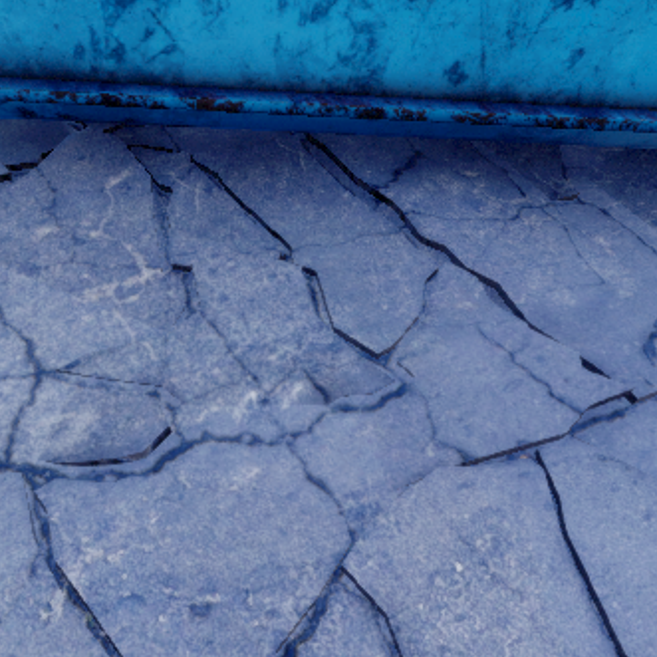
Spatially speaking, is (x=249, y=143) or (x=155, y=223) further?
(x=249, y=143)

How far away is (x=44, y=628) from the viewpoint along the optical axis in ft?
5.83

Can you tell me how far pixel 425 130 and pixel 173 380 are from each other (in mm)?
1758

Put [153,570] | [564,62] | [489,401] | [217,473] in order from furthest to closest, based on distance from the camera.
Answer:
[564,62], [489,401], [217,473], [153,570]

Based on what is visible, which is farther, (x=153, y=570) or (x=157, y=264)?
(x=157, y=264)

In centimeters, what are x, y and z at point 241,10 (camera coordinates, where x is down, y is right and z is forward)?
(-126, -35, 258)

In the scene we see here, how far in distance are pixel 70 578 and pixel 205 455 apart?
631mm

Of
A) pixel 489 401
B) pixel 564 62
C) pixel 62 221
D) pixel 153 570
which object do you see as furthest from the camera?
pixel 62 221

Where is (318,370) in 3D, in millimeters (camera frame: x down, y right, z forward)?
(180, -48, 2645)

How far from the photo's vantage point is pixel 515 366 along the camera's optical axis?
270 cm

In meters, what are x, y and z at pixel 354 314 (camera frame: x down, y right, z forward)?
(-0.05, 0.11, 2.87)

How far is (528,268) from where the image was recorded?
3188 millimetres

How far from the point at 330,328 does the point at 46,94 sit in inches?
62.4

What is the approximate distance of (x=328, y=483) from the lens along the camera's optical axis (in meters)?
2.30

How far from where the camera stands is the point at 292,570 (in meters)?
2.02

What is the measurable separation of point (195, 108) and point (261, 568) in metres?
1.95

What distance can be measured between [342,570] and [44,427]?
48.3 inches

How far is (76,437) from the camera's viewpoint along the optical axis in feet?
7.51

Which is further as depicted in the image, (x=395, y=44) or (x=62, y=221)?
(x=62, y=221)

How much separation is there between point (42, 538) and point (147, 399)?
0.61 metres

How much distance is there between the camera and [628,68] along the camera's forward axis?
2.88m

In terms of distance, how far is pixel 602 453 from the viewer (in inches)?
97.7

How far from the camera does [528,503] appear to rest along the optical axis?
2295 mm
